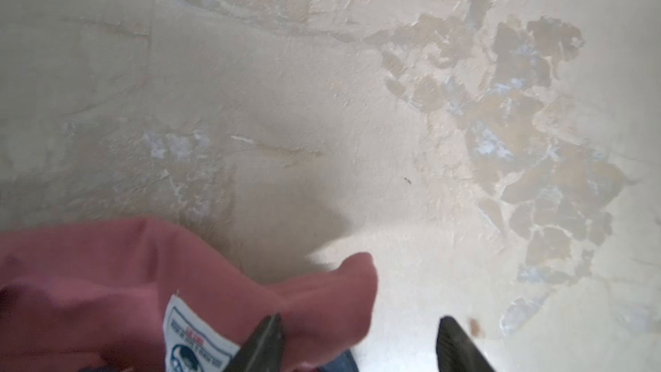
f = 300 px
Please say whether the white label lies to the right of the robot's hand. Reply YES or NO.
NO
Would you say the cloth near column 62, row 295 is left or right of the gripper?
left
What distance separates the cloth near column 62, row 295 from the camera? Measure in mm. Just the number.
124
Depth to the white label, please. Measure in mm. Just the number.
105
